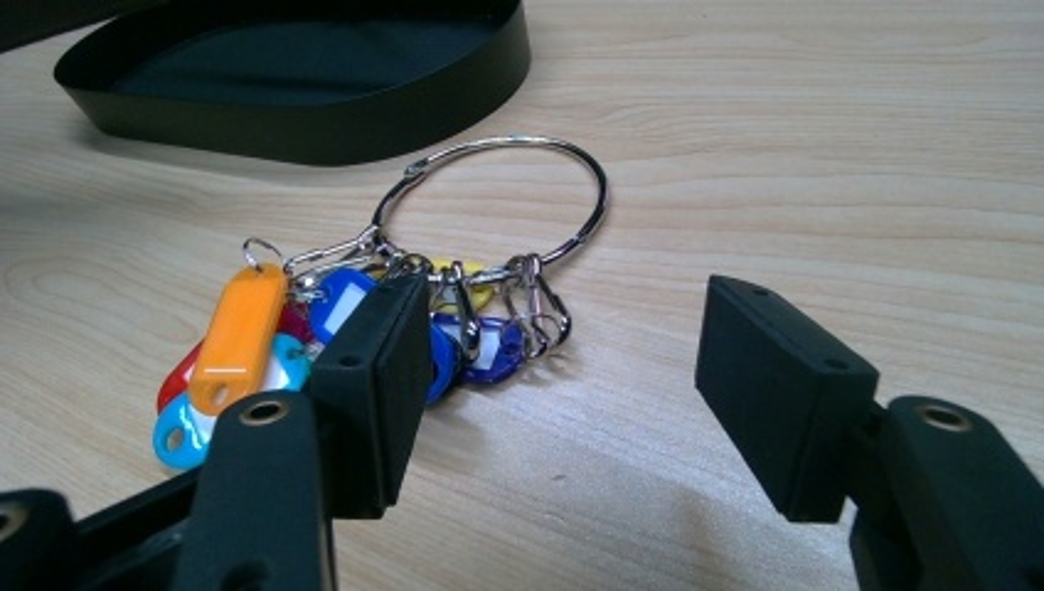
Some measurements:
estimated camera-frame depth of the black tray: 29.7 centimetres.
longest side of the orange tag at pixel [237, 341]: 4.6 centimetres.
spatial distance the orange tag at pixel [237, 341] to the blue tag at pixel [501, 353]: 7.4 centimetres.
